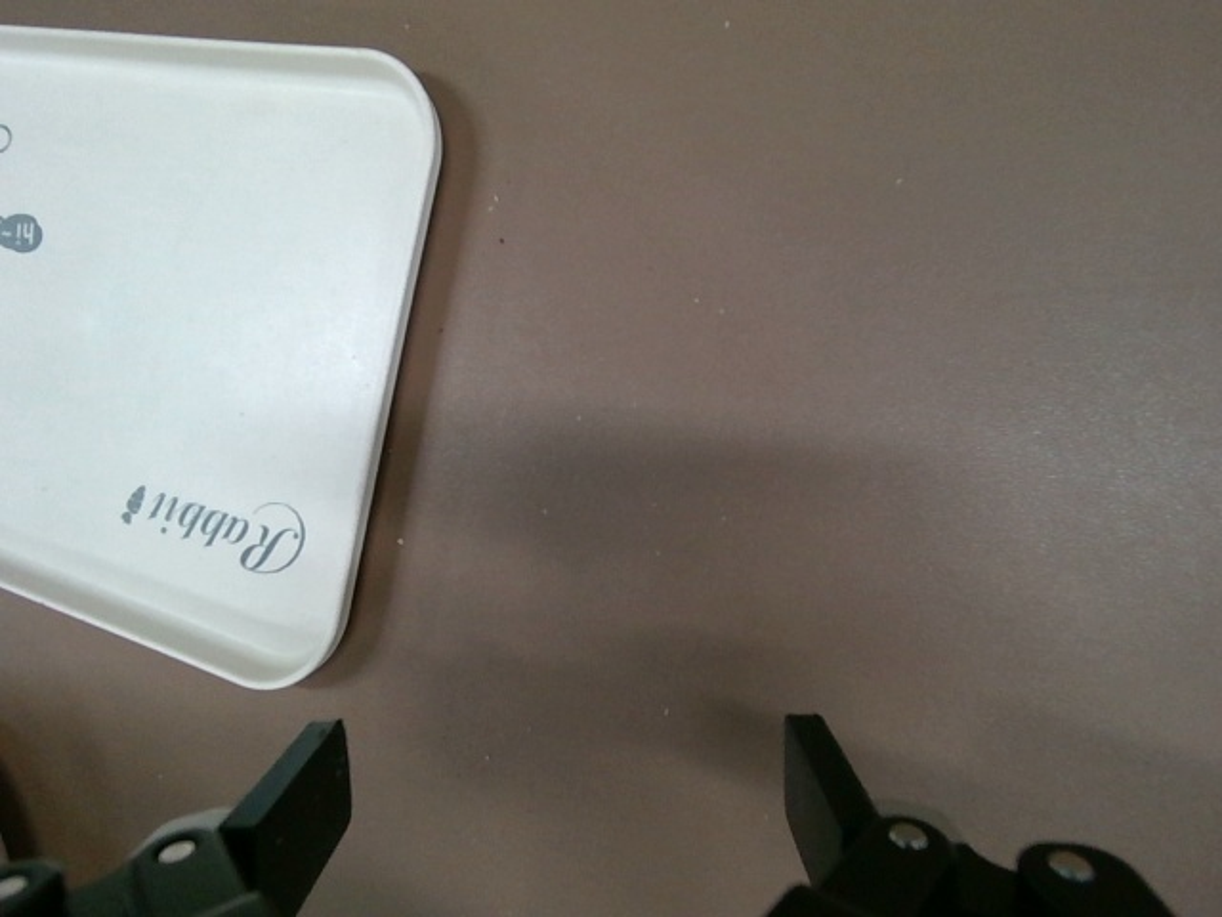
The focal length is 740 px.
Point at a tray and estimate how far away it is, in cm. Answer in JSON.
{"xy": [214, 201], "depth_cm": 27.8}
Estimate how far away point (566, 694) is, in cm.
23.2
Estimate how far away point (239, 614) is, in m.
0.271
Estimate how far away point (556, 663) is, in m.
0.233
